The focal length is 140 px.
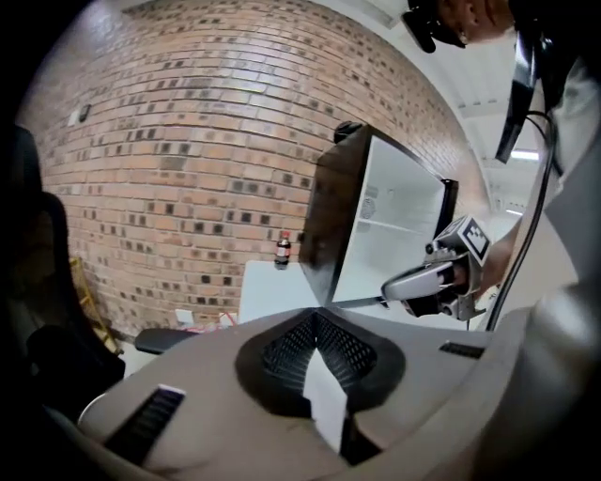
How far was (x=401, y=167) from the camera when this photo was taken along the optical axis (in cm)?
36.3

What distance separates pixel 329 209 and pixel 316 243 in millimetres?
118

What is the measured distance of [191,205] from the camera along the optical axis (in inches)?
17.62

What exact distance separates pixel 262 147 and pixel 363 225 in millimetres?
507

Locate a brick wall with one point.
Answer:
(169, 140)

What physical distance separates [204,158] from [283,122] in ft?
1.09

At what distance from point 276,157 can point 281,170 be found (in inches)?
2.17

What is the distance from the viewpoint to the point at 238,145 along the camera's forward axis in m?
0.45

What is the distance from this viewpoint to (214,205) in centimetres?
47.9

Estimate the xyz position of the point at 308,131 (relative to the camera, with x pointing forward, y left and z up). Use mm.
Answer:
(508, 3, 435)

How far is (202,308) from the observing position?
56.0 cm

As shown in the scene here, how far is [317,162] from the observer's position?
0.55 meters

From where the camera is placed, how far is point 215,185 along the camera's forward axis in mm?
461

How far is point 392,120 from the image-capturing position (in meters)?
0.62

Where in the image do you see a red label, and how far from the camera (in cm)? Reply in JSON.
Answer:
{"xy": [282, 251], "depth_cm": 52.3}

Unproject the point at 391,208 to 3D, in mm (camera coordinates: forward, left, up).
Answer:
(577, -366, 130)

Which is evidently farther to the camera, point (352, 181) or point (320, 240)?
point (320, 240)

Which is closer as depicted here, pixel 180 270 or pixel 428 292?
pixel 428 292

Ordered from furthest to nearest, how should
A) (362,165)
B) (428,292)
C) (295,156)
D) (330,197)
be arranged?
1. (295,156)
2. (330,197)
3. (362,165)
4. (428,292)
